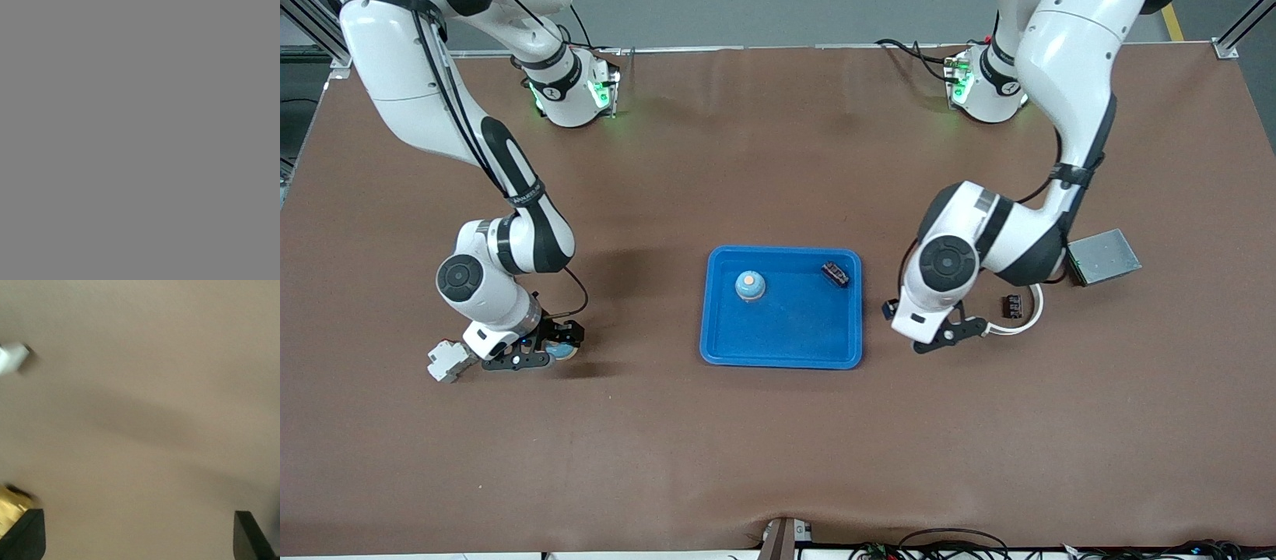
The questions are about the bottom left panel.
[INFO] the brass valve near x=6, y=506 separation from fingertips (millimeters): 181
